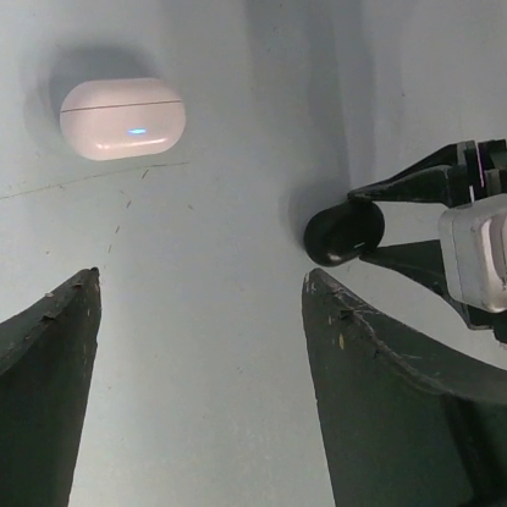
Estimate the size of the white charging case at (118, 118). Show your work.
Actual span: about 6.5 cm
Edges: (60, 123), (184, 114)
Span in pixels = sqrt((184 - 60)^2 + (123 - 114)^2) = 124 px
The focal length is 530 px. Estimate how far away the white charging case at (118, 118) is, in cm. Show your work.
Depth = focal length * actual span / span in pixels = 530 * 6.5 / 124 = 27.8 cm
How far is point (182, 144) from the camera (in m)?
0.308
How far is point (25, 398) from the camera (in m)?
0.089
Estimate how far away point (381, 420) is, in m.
0.083
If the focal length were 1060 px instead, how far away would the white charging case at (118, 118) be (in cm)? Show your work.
Depth = focal length * actual span / span in pixels = 1060 * 6.5 / 124 = 55.6 cm
